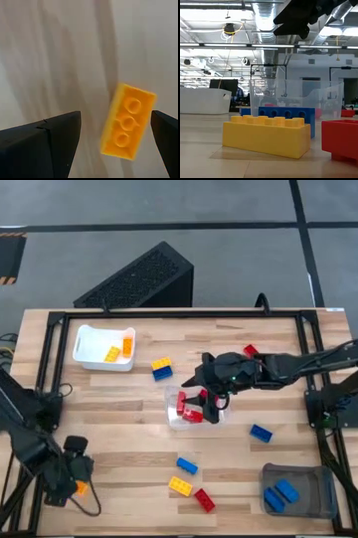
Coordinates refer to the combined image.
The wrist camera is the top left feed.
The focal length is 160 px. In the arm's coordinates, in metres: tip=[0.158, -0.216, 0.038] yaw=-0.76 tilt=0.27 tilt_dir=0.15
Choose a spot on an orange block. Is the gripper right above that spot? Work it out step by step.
Orange block: pixel (127, 121)
Spot straight below the gripper: (104, 104)
Offset right in the image ~ 0.015 m
Offset up in the image ~ -0.010 m
Image right, in the arm's axes = (cos(yaw), sin(yaw)) = (cos(-0.76), sin(-0.76)) = (0.725, -0.689)
Image up, in the arm's axes = (-sin(yaw), cos(yaw)) = (0.689, 0.725)
Move = offset right * image right + offset up * image up = 0.015 * (0.725, -0.689) + (-0.010) * (0.689, 0.725) = (0.004, -0.018) m
Goal = tip + move = (0.158, -0.216) + (0.004, -0.018) = (0.162, -0.234) m
Length of the move = sqrt(0.004**2 + (-0.018)**2) = 0.018 m
Lined up (within 0.02 m)? 0.018 < 0.02, so yes
